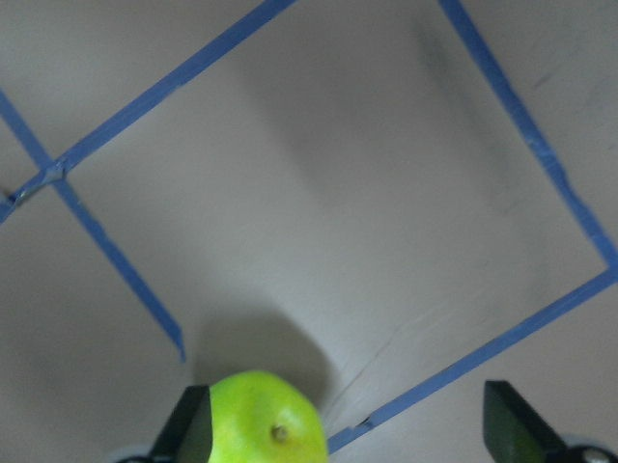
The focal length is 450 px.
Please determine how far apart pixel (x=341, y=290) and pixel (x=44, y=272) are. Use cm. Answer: 18.0cm
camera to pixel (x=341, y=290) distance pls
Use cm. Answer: 26.8cm
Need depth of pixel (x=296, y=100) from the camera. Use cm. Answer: 25.0cm
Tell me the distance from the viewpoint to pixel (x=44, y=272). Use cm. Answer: 27.2cm
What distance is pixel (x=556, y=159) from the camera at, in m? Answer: 0.251m
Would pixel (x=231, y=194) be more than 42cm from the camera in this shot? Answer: No
